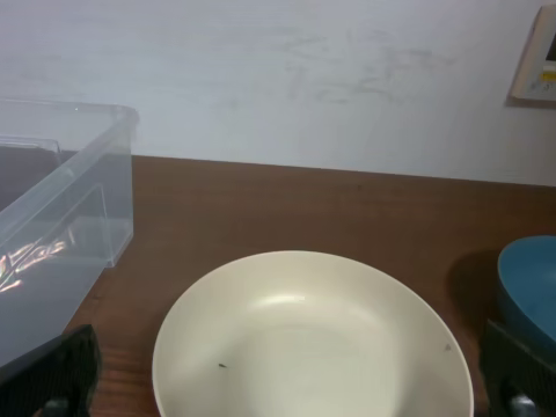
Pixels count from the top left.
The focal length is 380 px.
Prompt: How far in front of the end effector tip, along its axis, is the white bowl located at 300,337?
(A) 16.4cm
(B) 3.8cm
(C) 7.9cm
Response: (A) 16.4cm

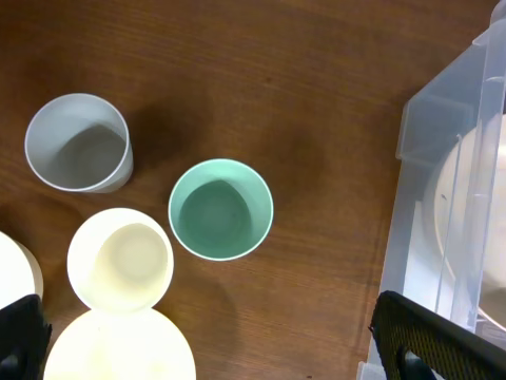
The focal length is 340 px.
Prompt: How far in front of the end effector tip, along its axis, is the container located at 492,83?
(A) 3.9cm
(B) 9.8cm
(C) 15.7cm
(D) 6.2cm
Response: (C) 15.7cm

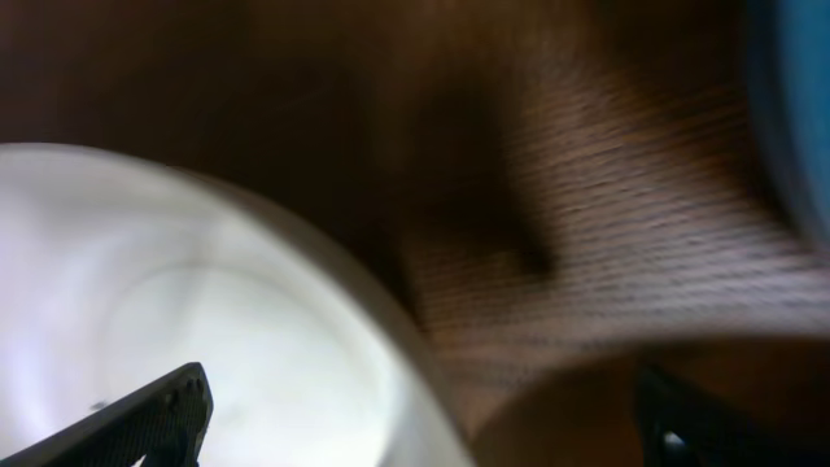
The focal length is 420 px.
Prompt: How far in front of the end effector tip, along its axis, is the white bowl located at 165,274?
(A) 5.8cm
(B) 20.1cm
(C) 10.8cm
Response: (A) 5.8cm

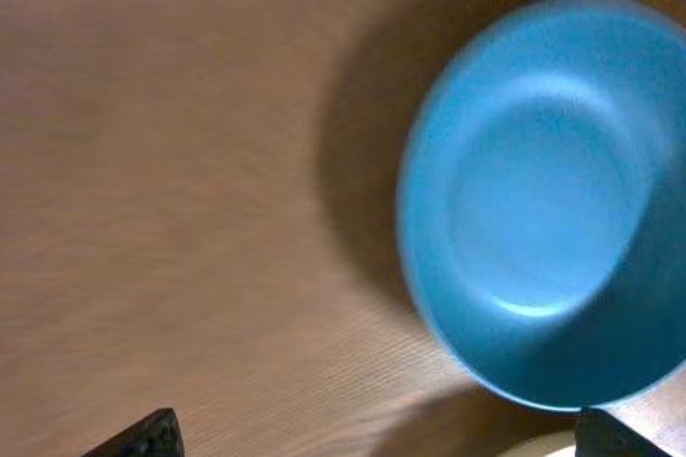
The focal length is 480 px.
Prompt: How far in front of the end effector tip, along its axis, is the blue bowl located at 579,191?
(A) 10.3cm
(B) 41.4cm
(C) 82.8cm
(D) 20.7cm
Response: (D) 20.7cm

